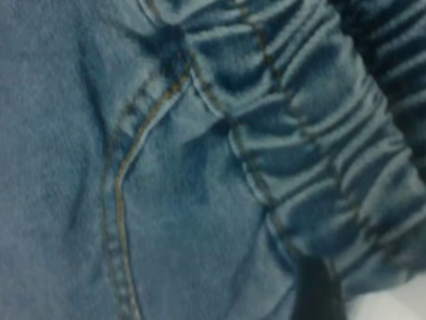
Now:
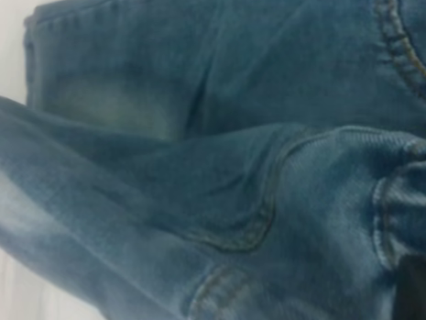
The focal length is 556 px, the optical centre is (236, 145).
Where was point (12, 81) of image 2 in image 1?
out of view
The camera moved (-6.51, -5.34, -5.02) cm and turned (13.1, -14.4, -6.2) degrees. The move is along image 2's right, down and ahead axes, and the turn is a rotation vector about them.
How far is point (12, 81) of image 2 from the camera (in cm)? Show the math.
In image 1: out of view, so can't triangulate
Depth ~ 53.8 cm
